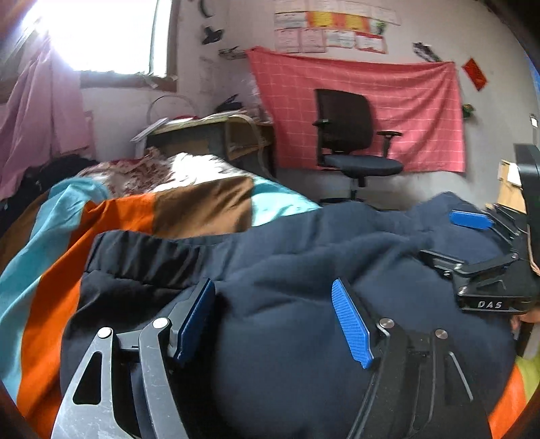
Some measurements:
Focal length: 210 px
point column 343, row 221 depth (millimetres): 148
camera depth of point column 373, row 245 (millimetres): 126
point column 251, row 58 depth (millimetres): 1194
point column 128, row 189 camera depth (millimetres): 404
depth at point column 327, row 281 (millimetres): 118
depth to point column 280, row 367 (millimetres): 79
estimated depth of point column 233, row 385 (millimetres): 71
